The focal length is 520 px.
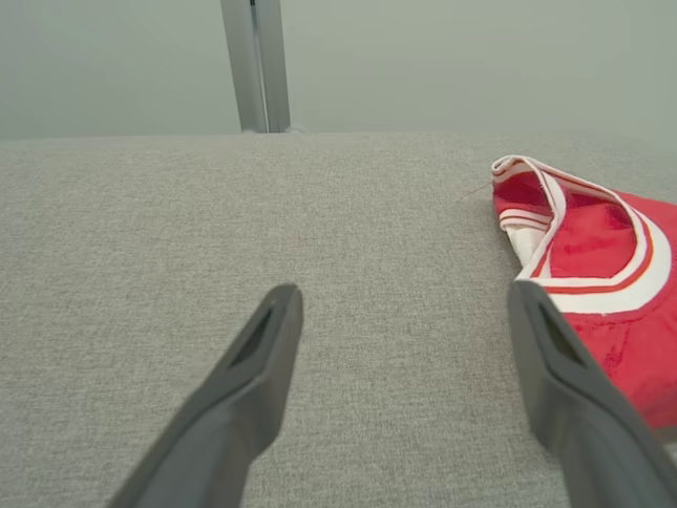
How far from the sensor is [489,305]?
0.855ft

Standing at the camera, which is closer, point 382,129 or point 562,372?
point 562,372

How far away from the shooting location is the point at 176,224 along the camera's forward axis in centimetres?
32.3

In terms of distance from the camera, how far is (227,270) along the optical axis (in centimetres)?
28.6

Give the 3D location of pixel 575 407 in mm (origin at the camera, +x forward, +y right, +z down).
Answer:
(73, 35, 23)

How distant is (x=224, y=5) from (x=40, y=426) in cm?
62.6

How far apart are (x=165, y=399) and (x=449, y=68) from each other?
2.207 ft

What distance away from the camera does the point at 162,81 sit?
0.749 m

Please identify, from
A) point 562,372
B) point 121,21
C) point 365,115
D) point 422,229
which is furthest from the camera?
point 365,115

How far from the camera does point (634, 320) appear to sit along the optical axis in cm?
19.8

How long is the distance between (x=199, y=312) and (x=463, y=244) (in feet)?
0.500

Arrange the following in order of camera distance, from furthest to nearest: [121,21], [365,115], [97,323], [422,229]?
[365,115] → [121,21] → [422,229] → [97,323]

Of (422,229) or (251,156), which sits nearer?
(422,229)

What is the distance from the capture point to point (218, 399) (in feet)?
0.264

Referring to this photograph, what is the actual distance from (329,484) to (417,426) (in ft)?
0.138

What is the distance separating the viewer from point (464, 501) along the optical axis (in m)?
0.185

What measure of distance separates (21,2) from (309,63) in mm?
372

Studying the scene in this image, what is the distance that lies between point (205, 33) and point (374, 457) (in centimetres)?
66.7

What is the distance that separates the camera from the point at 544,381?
0.260ft

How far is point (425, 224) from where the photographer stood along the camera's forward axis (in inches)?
12.67

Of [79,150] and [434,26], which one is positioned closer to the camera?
[79,150]

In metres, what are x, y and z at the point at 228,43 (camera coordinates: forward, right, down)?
(0.724, -0.150, -0.289)

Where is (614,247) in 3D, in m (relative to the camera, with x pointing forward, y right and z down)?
(0.247, 0.137, -0.003)
